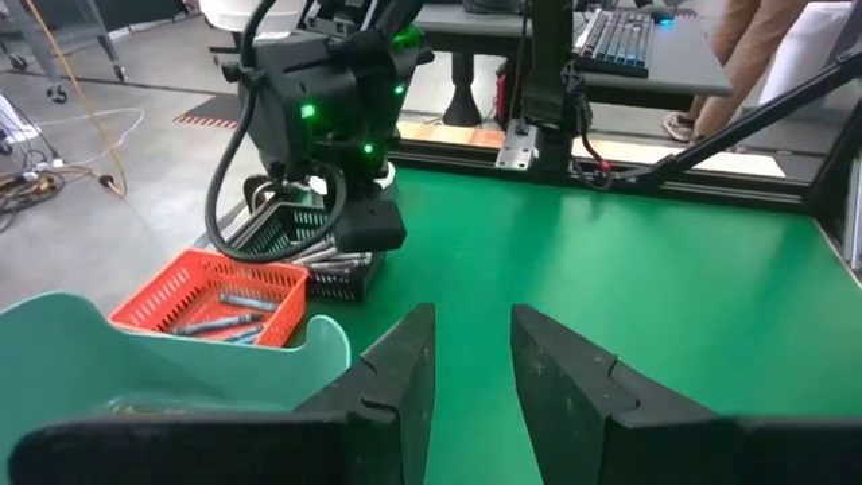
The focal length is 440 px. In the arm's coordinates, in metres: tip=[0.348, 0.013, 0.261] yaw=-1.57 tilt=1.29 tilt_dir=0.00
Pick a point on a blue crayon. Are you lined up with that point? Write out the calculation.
Blue crayon: at (235, 301)
Going straight down, the gripper lands: below the image
Offset right in the image ~ -0.228 m
Offset up in the image ~ 0.271 m
Image right, in the arm's axes = (cos(yaw), sin(yaw)) = (cos(-1.57), sin(-1.57)) = (0.001, -1.000)
Image up, in the arm's axes = (-sin(yaw), cos(yaw)) = (1.000, 0.001)
Move = offset right * image right + offset up * image up = -0.228 * (0.001, -1.000) + 0.271 * (1.000, 0.001) = (0.271, 0.228) m
New position = tip + move = (0.348, 0.013) + (0.271, 0.228) = (0.619, 0.241) m
Distance to move = sqrt(0.271**2 + 0.228**2) = 0.354 m
Lined up (within 0.02 m)? 0.354 >= 0.02, so no
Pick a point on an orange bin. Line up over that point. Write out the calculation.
Orange bin: at (175, 302)
Going straight down, the gripper lands: below the image
Offset right in the image ~ -0.283 m
Offset up in the image ~ 0.256 m
Image right, in the arm's axes = (cos(yaw), sin(yaw)) = (cos(-1.57), sin(-1.57)) = (0.001, -1.000)
Image up, in the arm's axes = (-sin(yaw), cos(yaw)) = (1.000, 0.001)
Move = offset right * image right + offset up * image up = -0.283 * (0.001, -1.000) + 0.256 * (1.000, 0.001) = (0.256, 0.283) m
New position = tip + move = (0.348, 0.013) + (0.256, 0.283) = (0.604, 0.296) m
Distance to move = sqrt(0.256**2 + 0.283**2) = 0.382 m
Already lined up (within 0.02 m)? 0.382 >= 0.02, so no
